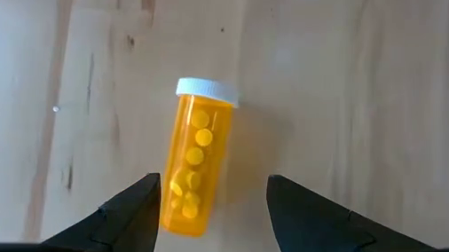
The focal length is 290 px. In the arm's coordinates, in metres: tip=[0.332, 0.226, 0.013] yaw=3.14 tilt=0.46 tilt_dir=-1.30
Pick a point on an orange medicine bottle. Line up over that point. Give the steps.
Orange medicine bottle: pixel (208, 97)
Going straight down, the gripper lands at: (221, 185)
Error right in the image ≈ -0.004 m
Error up in the image ≈ 0.036 m
Image right, in the arm's axes = (cos(yaw), sin(yaw)) = (cos(3.14), sin(3.14)) = (-1.000, 0.002)
Image up, in the arm's axes = (-sin(yaw), cos(yaw)) = (-0.002, -1.000)
Move = error right × image right + error up × image up = -0.004 × (-1.000, 0.002) + 0.036 × (-0.002, -1.000) = (0.004, -0.036) m
Target = tip + move = (0.332, 0.226) + (0.004, -0.036) = (0.336, 0.190) m
Length of the move = √(0.004² + (-0.036)²) = 0.036 m
Lined up before the move (within 0.02 m)? 0.036 ≥ 0.02, so no
